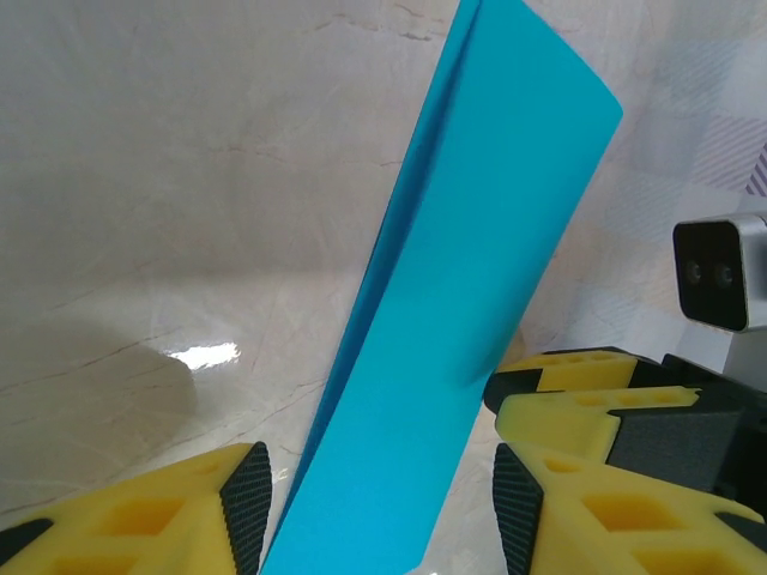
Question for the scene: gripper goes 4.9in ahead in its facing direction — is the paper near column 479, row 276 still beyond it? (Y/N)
N
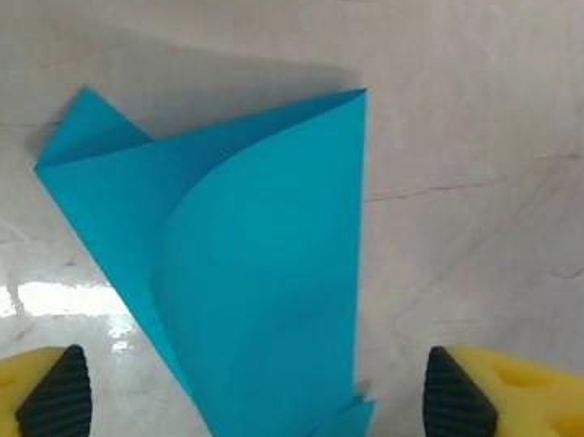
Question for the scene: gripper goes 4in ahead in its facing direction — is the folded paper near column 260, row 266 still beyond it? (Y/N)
N
